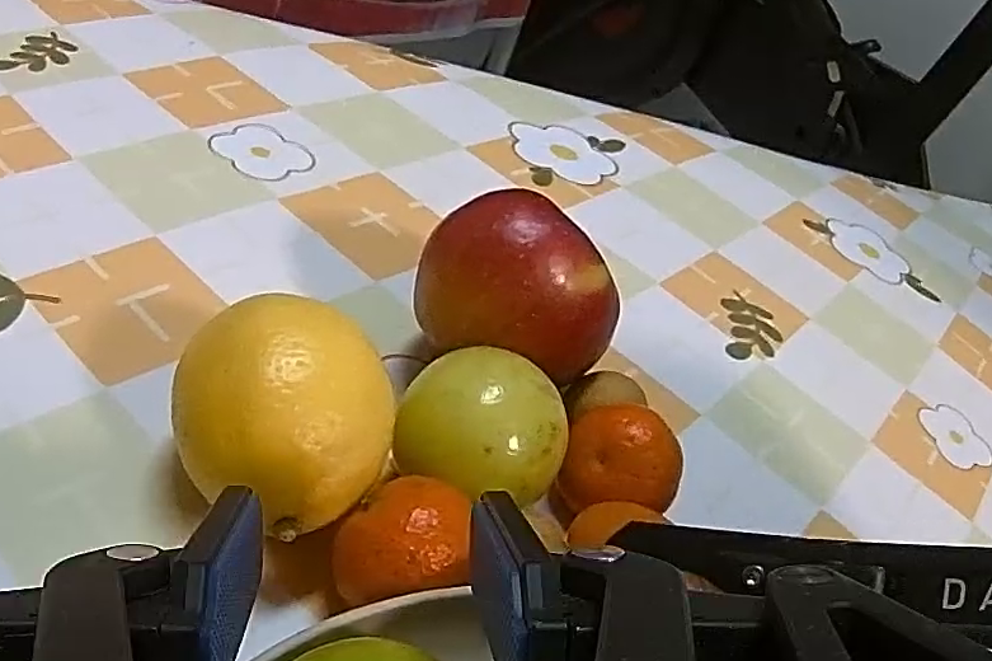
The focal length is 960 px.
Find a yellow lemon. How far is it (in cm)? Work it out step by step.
Position in the image: (285, 394)
Opposite edges: (182, 355), (384, 465)
Apparent size = √((384 - 182)² + (465 - 355)²) = 230 px
Actual size ≈ 5.4 cm
Depth = focal length · actual size / apparent size = 960 · 5.4 / 230 = 22.5 cm
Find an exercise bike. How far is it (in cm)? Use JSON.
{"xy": [636, 15], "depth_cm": 134.9}
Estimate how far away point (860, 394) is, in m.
0.352
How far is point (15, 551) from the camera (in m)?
0.215
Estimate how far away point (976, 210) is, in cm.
57.0
